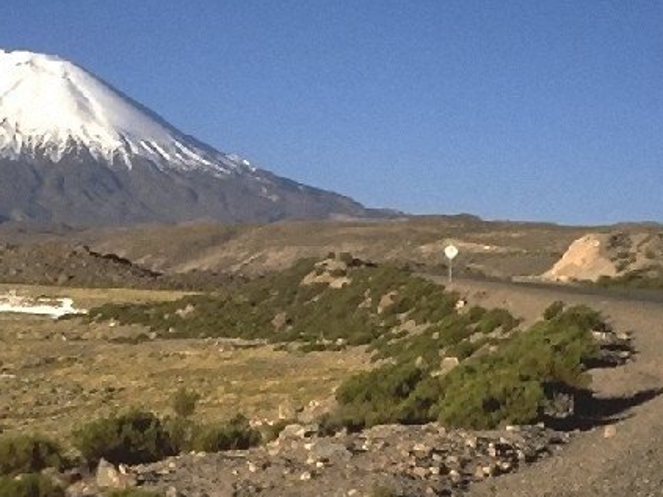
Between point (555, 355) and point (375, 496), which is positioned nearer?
point (375, 496)

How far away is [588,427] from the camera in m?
17.2

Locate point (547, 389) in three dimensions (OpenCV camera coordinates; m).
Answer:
(3.32, 2.17, 18.88)

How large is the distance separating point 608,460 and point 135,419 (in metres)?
7.92

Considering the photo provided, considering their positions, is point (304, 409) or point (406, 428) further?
point (304, 409)

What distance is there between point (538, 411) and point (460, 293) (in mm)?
30867

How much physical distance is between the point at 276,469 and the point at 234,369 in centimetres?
2406

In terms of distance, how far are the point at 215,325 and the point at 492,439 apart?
42.8m

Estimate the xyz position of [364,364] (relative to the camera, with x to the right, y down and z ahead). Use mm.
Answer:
(986, 3495, 36847)

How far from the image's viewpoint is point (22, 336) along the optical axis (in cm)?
5277

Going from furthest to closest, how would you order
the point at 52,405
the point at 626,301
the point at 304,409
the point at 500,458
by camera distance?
the point at 626,301
the point at 52,405
the point at 304,409
the point at 500,458

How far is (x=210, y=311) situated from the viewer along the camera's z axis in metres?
61.0

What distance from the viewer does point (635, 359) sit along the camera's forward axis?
25.4 metres

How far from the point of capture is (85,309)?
7441 centimetres

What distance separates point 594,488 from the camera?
11.6m

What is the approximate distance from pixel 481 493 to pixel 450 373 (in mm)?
10453

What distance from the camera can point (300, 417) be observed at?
21.3 metres

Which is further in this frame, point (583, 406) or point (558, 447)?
point (583, 406)

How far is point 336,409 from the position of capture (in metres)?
20.1

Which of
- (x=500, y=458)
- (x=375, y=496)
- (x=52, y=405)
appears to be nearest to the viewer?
(x=375, y=496)

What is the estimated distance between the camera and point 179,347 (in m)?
48.5

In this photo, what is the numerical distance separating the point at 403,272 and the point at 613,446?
46.4 metres

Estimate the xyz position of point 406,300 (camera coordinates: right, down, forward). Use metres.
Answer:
(3.00, 2.09, 49.07)
